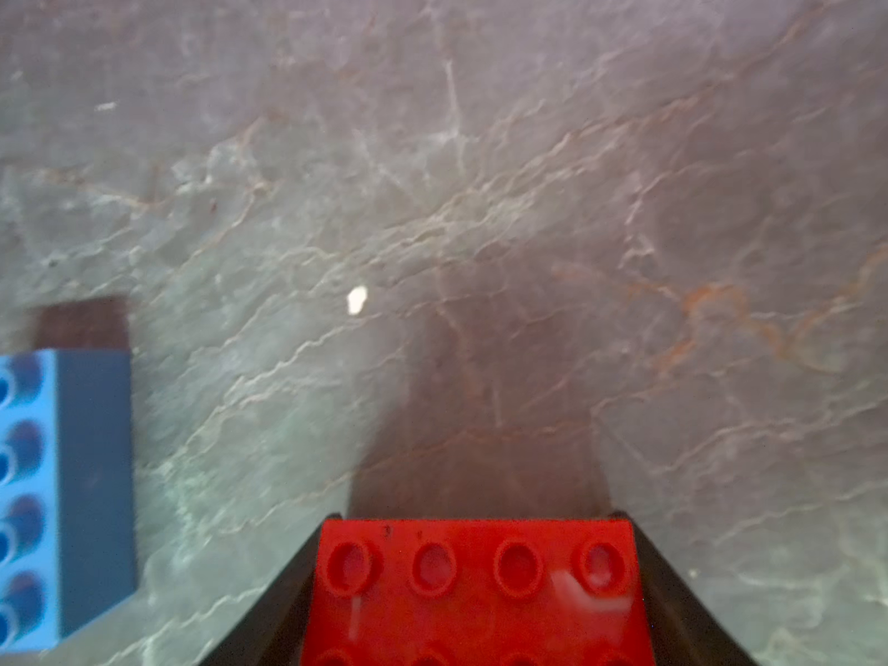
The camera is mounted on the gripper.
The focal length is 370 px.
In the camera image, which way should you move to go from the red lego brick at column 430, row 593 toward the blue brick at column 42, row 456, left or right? left
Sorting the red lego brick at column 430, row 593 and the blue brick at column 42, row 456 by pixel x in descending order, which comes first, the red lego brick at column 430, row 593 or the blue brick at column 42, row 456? the red lego brick
